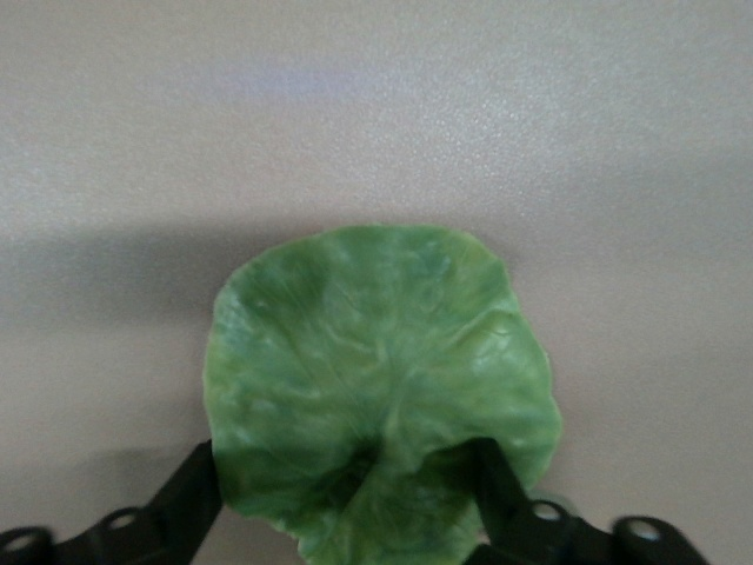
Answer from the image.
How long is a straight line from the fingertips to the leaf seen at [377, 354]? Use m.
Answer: 0.062
